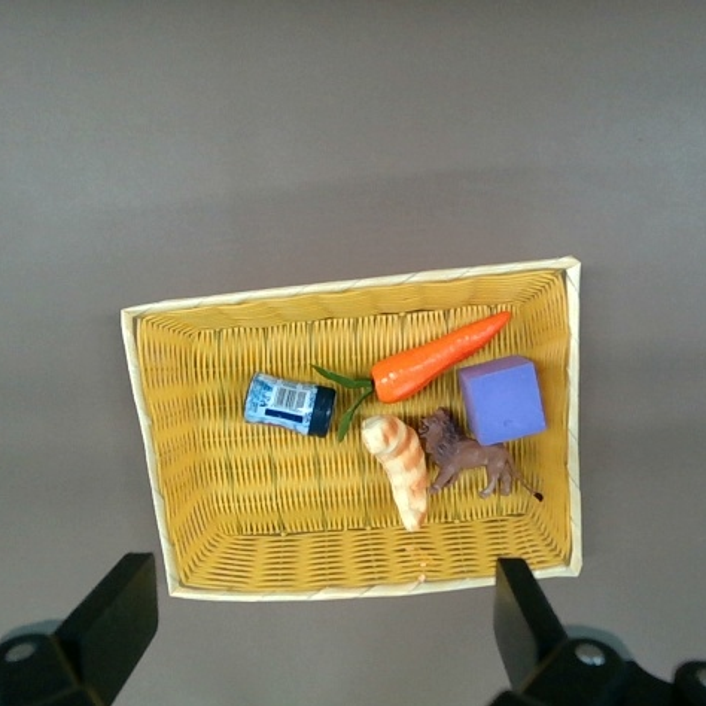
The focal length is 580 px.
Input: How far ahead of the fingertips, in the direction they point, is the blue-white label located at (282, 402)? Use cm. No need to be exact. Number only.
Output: 35
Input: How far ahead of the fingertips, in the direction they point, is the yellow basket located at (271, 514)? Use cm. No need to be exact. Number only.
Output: 40
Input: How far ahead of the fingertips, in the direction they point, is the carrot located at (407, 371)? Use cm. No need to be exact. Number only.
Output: 36
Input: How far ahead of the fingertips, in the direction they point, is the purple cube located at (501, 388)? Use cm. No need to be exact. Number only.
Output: 33
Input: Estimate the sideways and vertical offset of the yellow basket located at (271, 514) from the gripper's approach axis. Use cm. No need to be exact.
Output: left 8, down 14
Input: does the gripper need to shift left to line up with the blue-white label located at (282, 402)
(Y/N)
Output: Y
